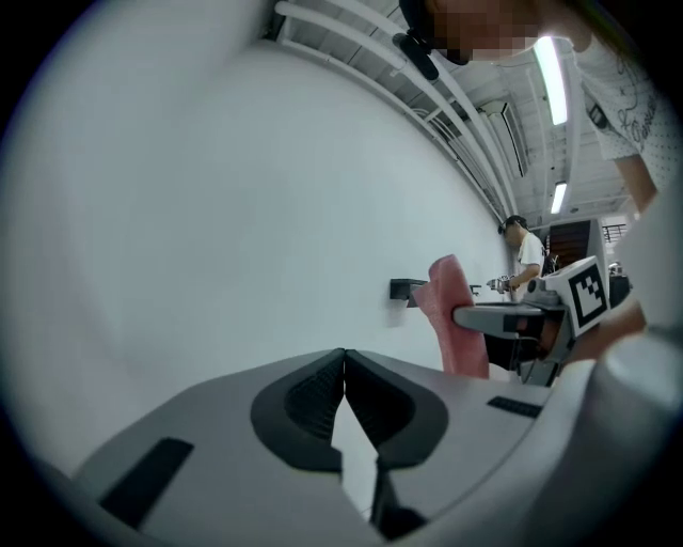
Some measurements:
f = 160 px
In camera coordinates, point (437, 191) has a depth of 113.1 cm.
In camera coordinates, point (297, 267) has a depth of 55.1 cm.
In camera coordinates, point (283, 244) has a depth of 52.9 cm.
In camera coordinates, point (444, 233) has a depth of 113.8 cm.
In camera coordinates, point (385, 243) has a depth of 77.9 cm.
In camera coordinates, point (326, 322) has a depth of 59.9 cm.
